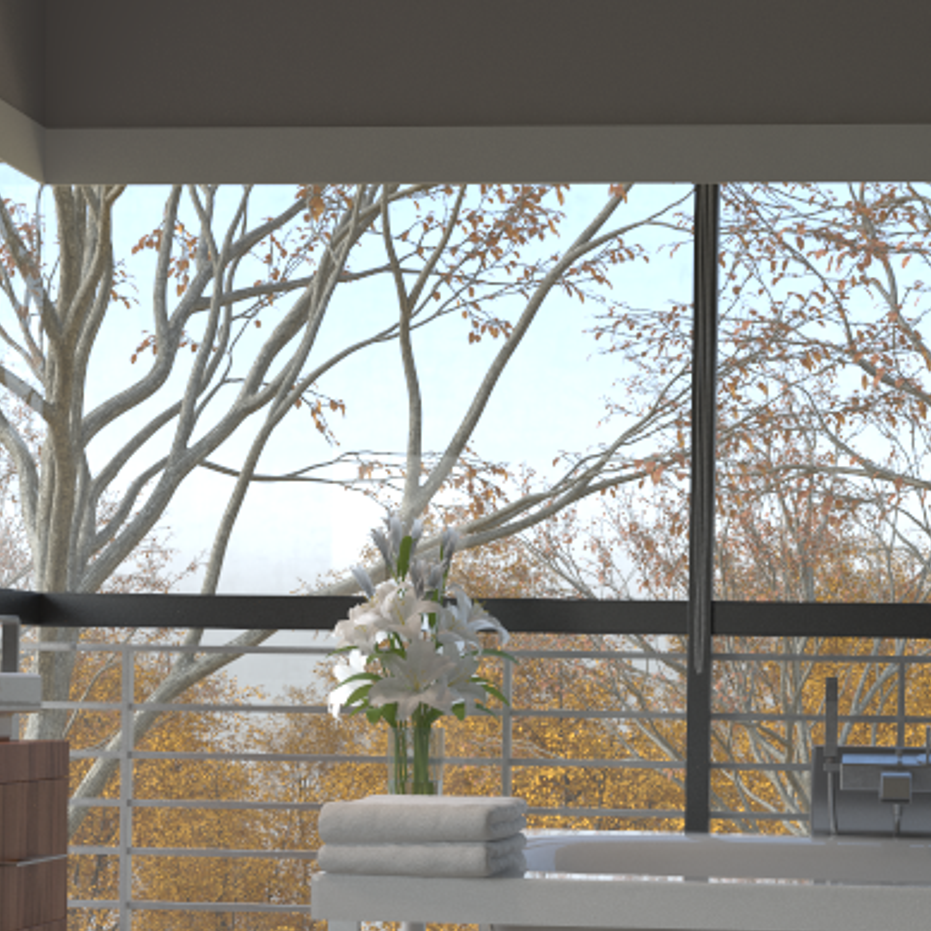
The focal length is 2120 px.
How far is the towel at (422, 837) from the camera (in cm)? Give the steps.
Edges: (319, 835), (526, 838)
True span ≈ 38.0 cm
Apparent span = sqrt((526 - 319)^2 + (838 - 835)^2) = 207 px
Distance from the camera = focal length * true span / apparent span = 2120 * 38.0 / 207 = 389.2 cm
